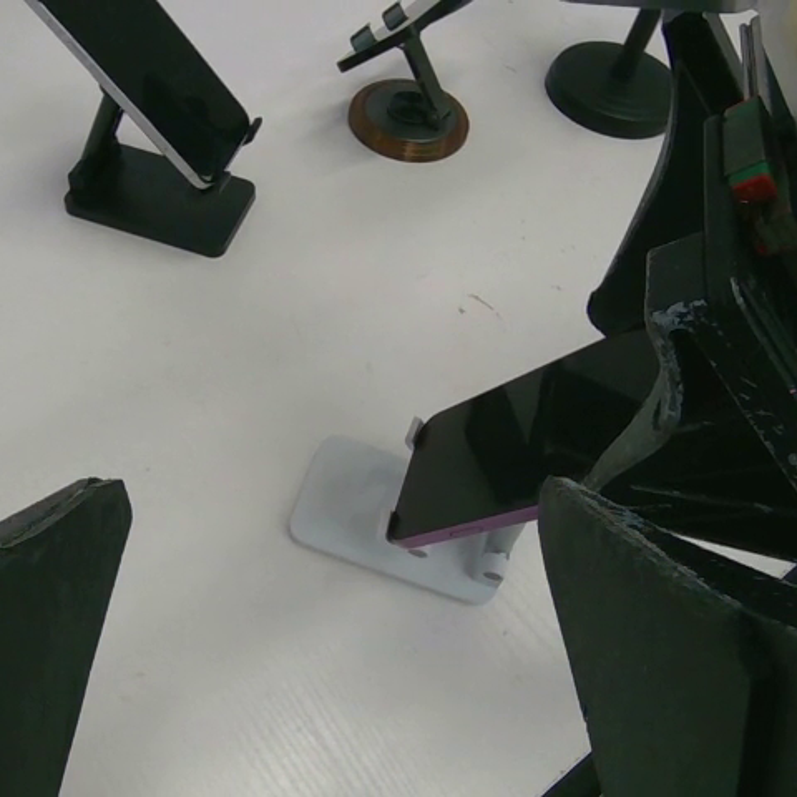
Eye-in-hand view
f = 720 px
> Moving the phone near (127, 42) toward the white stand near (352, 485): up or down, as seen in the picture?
down
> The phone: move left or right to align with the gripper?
right
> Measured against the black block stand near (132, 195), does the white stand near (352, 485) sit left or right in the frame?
right
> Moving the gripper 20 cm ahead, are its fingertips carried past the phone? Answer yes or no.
no
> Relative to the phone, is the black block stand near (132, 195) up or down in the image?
down
